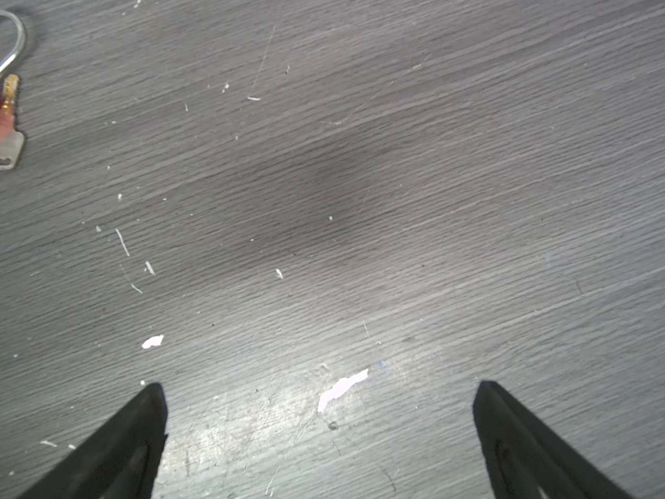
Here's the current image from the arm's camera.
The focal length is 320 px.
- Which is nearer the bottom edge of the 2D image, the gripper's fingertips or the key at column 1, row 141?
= the gripper's fingertips
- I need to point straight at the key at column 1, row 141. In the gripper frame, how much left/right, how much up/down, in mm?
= left by 186, then up by 39
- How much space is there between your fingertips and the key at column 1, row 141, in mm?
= 229
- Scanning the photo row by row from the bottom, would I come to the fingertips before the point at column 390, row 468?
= no
